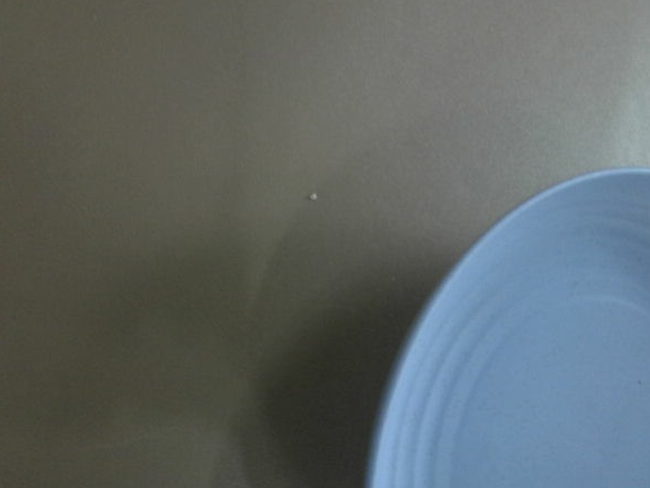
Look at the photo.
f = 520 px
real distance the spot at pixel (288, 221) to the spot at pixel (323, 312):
0.037 m
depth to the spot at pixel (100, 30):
0.171 m
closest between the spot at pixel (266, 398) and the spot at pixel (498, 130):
The spot at pixel (266, 398)
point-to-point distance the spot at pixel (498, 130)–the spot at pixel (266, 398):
0.152 m
